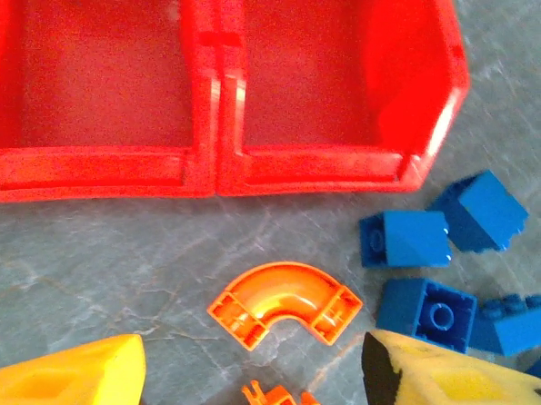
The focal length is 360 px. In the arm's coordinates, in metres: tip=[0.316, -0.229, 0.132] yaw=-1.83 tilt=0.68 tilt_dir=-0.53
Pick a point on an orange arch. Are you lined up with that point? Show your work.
Orange arch: pixel (285, 302)
Where the gripper would land if lowered straight down: (213, 321)
Gap right in the image ≈ 0.042 m
Gap up in the image ≈ 0.009 m
Image right, in the arm's axes = (cos(yaw), sin(yaw)) = (cos(-1.83), sin(-1.83)) = (-0.256, -0.967)
Image up, in the arm's axes = (-sin(yaw), cos(yaw)) = (0.967, -0.256)
Move = gap right × image right + gap up × image up = 0.042 × (-0.256, -0.967) + 0.009 × (0.967, -0.256) = (-0.002, -0.043) m
Goal = tip + move = (0.316, -0.229) + (-0.002, -0.043) = (0.314, -0.272) m
Distance to move = √((-0.002)² + (-0.043)²) = 0.043 m
Lined up (within 0.02 m)? 0.043 ≥ 0.02, so no
